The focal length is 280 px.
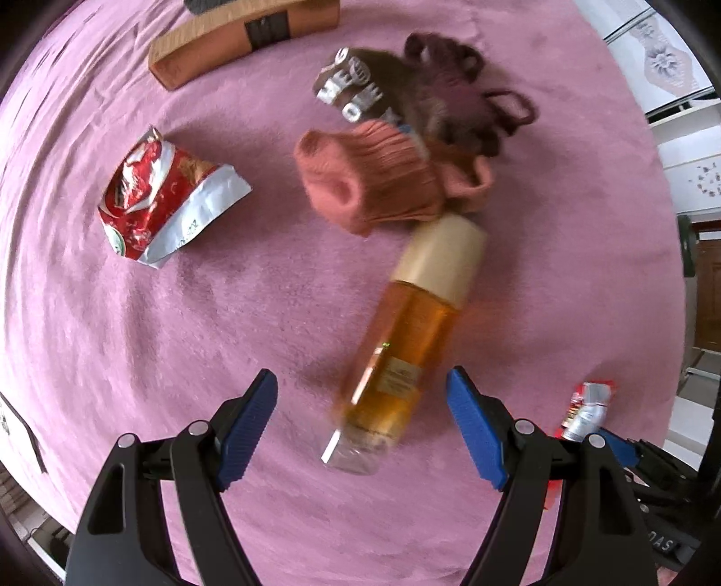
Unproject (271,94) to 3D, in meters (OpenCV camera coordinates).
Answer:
(-0.048, -0.112, 0.114)

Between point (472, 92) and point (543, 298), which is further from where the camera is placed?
point (543, 298)

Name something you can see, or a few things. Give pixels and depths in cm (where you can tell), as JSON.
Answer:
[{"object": "flat wrapper", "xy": [586, 410], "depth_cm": 13.1}, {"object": "brown box", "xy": [235, 35]}]

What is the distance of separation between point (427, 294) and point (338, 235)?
4.7 cm

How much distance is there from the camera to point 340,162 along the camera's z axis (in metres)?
0.080

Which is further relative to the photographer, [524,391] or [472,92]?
[524,391]

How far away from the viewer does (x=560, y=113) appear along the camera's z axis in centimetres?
13.0

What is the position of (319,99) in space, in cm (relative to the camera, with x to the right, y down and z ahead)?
(-2.2, -10.6, 11.7)

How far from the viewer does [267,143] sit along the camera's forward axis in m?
0.115

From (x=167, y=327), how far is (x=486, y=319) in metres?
0.158

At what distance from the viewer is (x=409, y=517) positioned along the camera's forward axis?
0.430 ft

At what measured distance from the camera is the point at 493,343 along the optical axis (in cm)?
12.9

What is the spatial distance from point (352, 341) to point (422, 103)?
122 mm

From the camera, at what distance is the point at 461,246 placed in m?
0.100

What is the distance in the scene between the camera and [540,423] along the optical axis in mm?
135

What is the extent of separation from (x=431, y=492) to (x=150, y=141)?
9.65 inches

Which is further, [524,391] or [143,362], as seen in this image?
[524,391]

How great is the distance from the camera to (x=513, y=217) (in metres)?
0.127
